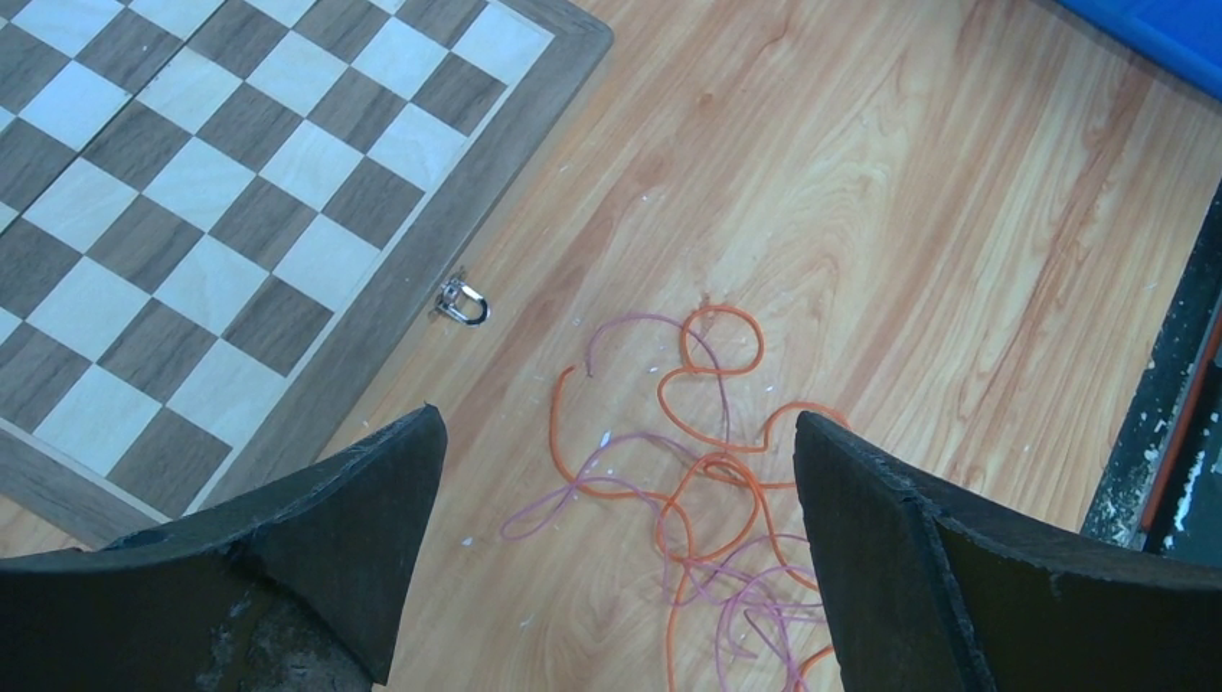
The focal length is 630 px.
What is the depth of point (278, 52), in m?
0.26
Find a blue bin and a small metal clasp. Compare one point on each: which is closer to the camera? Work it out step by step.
Blue bin: at (1169, 29), depth ≈ 32.5 cm
Small metal clasp: at (456, 289), depth ≈ 26.3 cm
Comparison: 26.3 < 32.5
Closer: small metal clasp
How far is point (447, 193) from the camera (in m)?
0.26
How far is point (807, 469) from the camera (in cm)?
13.8
